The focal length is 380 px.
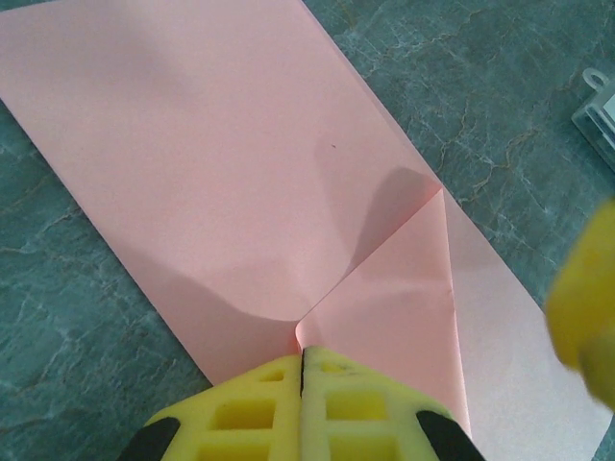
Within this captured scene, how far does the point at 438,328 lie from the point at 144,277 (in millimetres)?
85

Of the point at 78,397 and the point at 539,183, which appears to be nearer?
the point at 78,397

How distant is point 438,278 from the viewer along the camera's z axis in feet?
0.40

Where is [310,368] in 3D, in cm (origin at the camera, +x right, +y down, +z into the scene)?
(0.2, 2.9, 8.0)

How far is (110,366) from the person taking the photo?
82 mm

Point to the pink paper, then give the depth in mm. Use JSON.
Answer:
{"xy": [211, 163], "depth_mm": 105}

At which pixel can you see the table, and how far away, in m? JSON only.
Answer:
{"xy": [500, 86], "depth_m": 0.164}

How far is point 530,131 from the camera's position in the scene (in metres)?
0.16

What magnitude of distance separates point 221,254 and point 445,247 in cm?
7.4

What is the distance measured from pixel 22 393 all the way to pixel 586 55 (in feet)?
0.90

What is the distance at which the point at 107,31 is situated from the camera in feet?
0.35

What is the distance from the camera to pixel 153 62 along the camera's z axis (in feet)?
0.35

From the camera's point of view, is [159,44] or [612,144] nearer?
[159,44]

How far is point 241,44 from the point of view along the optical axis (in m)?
0.12

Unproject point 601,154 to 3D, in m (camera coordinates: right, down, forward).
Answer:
(0.139, -0.036, 0.175)

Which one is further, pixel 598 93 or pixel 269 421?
pixel 598 93

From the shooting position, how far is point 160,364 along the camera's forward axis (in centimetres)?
8.6

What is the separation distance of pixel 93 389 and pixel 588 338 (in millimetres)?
93

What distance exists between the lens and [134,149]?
9.8cm
